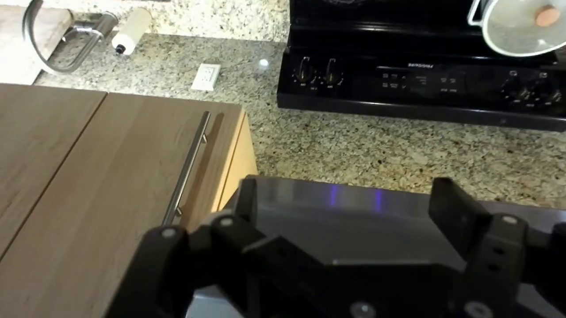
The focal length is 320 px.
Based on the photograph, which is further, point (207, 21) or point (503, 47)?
point (207, 21)

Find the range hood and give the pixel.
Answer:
[354,225]

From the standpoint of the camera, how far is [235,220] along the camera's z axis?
116 millimetres

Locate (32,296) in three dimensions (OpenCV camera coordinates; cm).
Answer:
(-30.7, 16.6, 39.5)

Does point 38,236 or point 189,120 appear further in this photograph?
point 189,120

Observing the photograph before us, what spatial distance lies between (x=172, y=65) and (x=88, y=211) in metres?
0.745

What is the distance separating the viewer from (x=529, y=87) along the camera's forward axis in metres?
0.879

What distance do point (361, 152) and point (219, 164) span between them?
1.550ft

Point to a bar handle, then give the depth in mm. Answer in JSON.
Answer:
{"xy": [186, 168], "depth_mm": 471}

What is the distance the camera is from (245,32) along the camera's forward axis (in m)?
1.100

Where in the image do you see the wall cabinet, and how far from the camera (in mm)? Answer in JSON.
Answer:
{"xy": [128, 163], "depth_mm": 514}

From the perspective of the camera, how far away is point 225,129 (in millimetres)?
563

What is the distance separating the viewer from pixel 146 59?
110.7 cm

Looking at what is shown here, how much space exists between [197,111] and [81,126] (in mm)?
199

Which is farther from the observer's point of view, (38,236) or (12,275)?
(38,236)

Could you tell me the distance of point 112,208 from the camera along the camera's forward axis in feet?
1.526

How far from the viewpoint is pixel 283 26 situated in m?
1.070

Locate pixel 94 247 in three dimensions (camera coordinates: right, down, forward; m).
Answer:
(-0.252, 0.116, 0.431)

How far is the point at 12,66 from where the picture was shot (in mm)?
1023

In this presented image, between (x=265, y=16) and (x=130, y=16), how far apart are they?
0.455m
